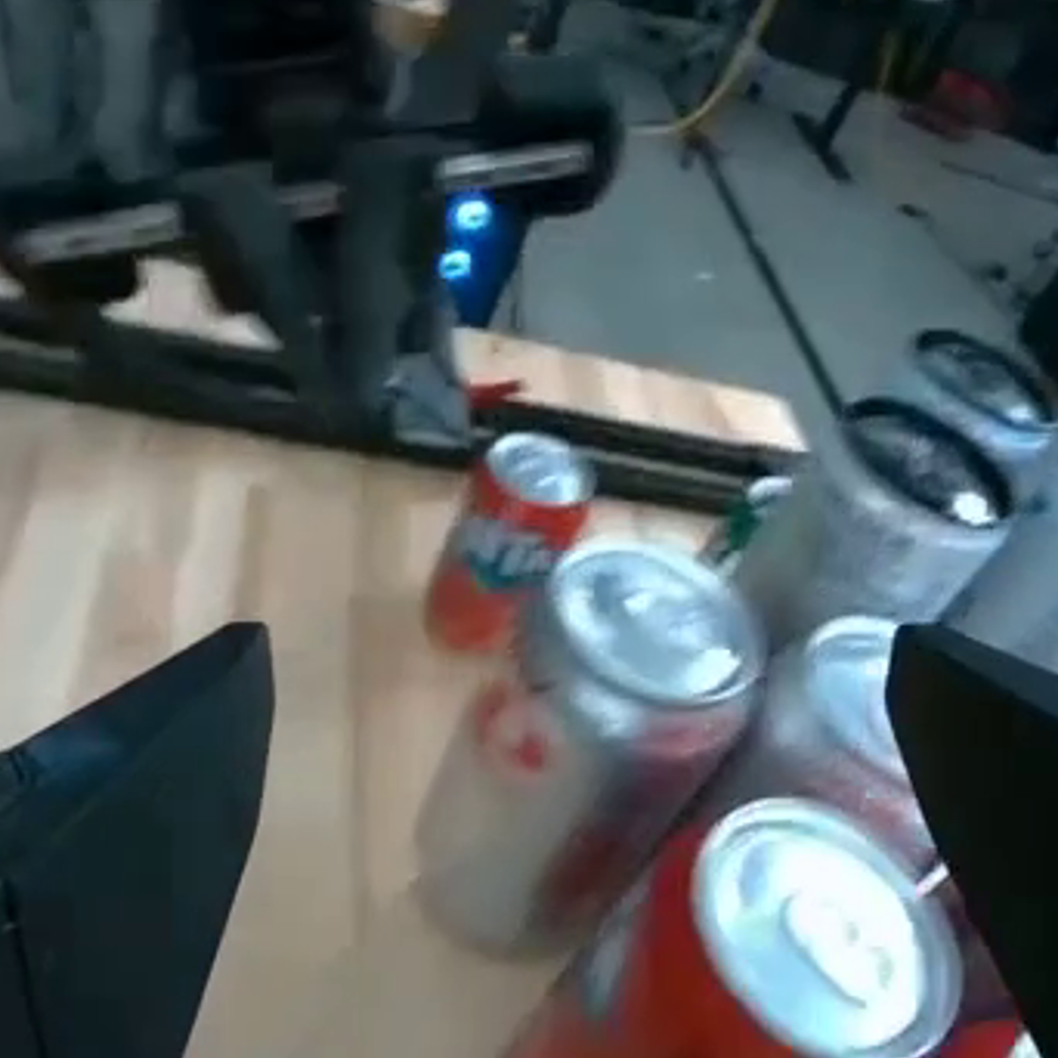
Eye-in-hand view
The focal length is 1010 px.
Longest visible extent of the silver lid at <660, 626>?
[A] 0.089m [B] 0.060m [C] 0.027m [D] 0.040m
[B] 0.060m

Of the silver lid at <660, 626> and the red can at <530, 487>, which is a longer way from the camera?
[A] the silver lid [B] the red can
[B] the red can

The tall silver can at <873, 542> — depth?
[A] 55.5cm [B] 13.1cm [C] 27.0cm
[C] 27.0cm

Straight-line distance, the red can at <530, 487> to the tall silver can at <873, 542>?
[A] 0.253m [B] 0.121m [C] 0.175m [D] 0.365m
[A] 0.253m

